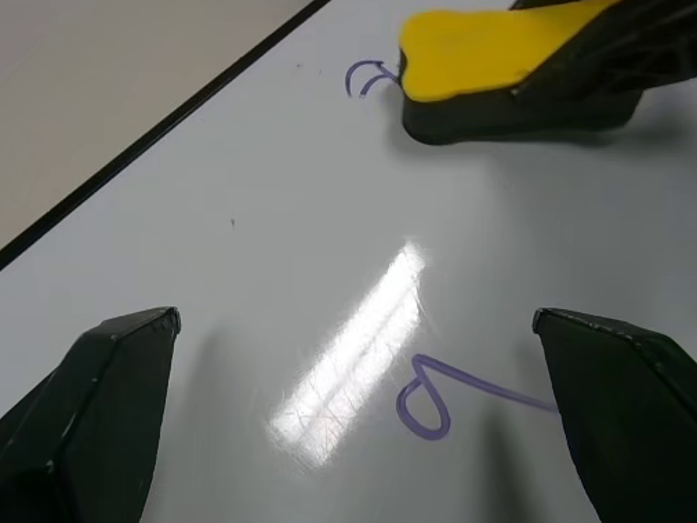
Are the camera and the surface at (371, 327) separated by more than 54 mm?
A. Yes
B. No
A
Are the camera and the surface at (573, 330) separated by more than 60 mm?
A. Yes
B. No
A
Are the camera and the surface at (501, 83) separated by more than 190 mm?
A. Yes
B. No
B
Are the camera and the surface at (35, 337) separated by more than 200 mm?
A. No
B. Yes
A
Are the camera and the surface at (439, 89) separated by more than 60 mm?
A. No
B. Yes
B
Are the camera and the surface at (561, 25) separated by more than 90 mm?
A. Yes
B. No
A
